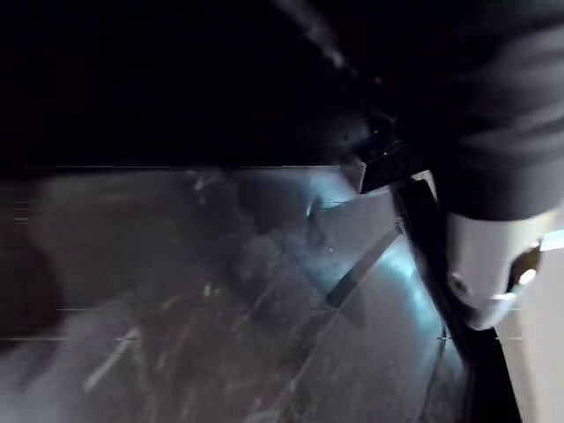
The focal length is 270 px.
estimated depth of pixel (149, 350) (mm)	66
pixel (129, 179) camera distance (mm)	70
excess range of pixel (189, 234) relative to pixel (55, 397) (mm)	21
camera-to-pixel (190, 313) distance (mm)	73
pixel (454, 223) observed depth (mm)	57
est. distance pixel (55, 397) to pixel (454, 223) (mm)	88
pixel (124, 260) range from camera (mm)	67
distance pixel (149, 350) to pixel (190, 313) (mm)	12
